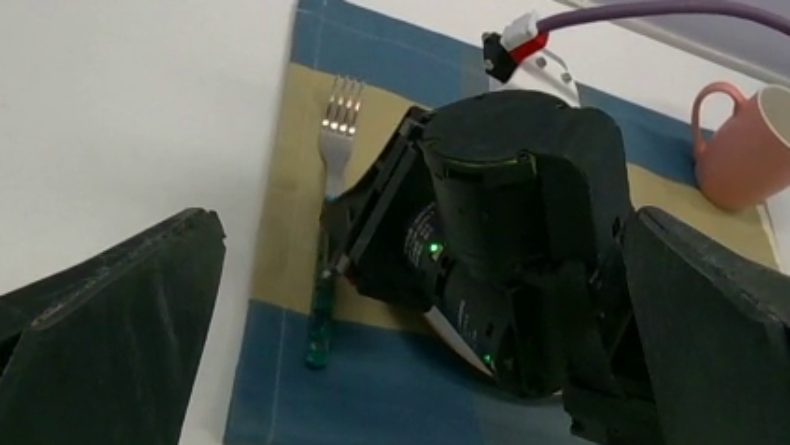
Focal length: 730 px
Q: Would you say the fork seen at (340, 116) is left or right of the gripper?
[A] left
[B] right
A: [A]
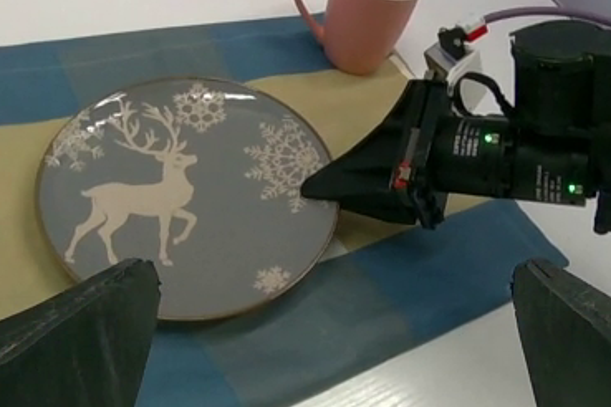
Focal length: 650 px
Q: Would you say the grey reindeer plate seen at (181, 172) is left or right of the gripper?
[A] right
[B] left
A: [B]
